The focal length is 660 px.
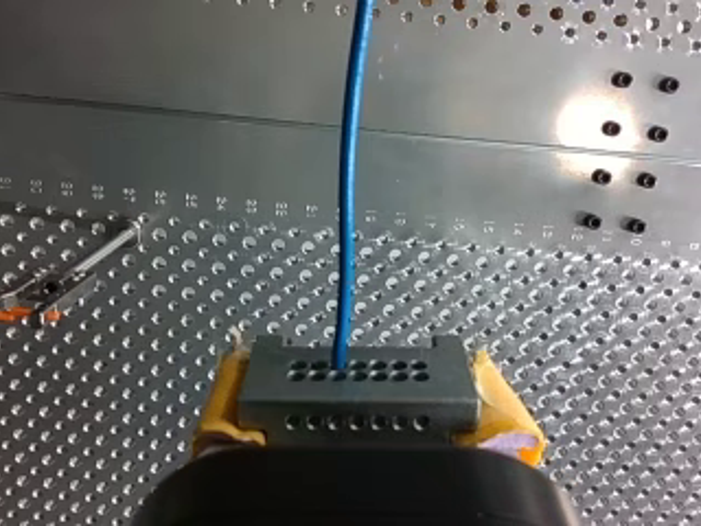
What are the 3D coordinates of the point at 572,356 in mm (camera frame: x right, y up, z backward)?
(159, -67, -470)

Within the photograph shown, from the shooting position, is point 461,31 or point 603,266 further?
point 603,266

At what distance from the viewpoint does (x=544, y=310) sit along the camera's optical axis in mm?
462

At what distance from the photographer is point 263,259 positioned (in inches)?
17.72

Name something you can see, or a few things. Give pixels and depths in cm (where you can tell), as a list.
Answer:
- small metal orange-tipped clip (47, 294): 31.9 cm
- thin blue cable (351, 165)
- silver perforated metal counter (647, 360): 47.2 cm
- grey rectangular connector (364, 384)

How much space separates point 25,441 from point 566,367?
1.311 ft

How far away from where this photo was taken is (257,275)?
0.452 meters

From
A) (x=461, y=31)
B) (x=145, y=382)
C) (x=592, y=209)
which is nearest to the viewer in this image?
(x=461, y=31)

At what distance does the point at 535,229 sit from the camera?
445 mm

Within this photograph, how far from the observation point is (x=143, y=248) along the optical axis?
448 mm

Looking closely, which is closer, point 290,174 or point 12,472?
point 290,174

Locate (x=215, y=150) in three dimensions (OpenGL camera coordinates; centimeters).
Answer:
(-8.7, 7.3, -42.9)

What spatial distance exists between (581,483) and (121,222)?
1.268ft

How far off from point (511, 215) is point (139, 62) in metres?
0.257

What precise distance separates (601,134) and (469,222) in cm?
9.9

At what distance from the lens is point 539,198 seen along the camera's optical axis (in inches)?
17.29

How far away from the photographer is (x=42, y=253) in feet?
1.463

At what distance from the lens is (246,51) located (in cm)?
41.2
